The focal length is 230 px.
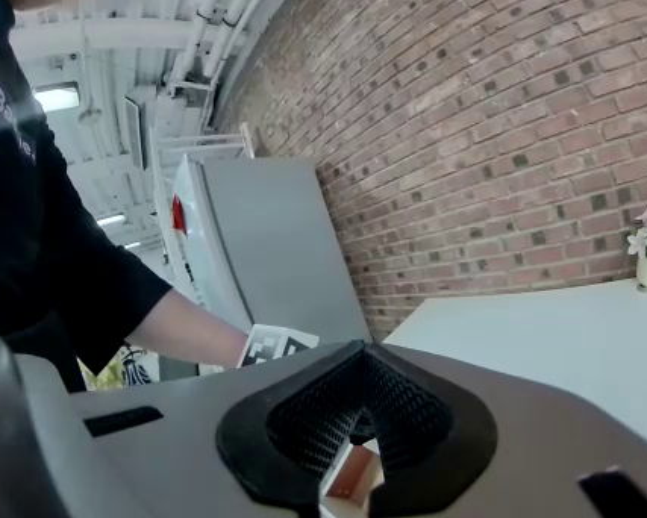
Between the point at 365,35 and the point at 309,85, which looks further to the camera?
the point at 309,85

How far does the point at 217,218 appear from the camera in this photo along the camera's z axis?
73.0 cm

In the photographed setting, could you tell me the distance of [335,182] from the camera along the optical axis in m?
1.014

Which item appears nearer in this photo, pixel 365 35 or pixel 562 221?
pixel 562 221

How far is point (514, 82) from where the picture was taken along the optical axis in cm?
36.9

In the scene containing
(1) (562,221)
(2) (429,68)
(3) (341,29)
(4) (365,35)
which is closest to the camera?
(1) (562,221)

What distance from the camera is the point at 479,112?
0.477m

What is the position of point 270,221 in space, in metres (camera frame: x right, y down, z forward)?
(-0.199, -0.135, 0.852)

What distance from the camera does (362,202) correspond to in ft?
3.061

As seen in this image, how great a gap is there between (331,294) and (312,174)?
53.8 cm

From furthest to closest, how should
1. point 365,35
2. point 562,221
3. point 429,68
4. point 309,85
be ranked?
1. point 309,85
2. point 365,35
3. point 429,68
4. point 562,221

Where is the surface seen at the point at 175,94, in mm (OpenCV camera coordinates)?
(-1255, -1243, 1448)

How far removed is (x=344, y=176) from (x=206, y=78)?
1.539 metres

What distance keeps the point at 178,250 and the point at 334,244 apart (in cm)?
76.1

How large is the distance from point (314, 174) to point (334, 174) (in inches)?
3.57

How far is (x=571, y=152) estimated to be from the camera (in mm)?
332

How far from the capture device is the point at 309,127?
1.028 meters

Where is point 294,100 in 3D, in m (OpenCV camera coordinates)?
(-0.180, -0.819, 1.045)

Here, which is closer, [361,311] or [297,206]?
[297,206]

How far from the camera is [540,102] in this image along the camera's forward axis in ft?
1.124

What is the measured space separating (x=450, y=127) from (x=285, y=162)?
2.148 ft

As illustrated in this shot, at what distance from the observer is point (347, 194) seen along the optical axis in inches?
38.78

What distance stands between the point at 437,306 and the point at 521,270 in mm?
315
